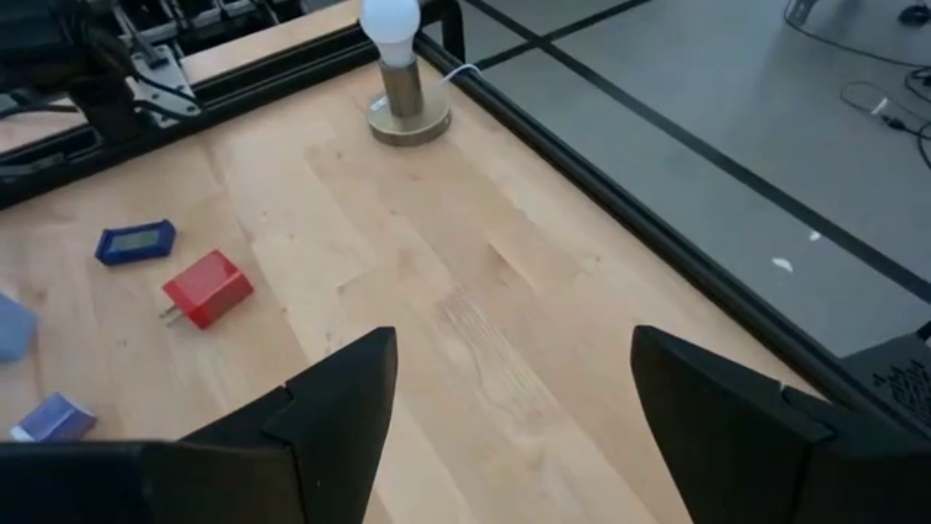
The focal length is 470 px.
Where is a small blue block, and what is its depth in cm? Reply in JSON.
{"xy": [18, 319], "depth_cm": 39.9}
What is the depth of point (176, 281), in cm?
40.1
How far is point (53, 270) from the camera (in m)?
0.453
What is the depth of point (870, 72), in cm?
194.8
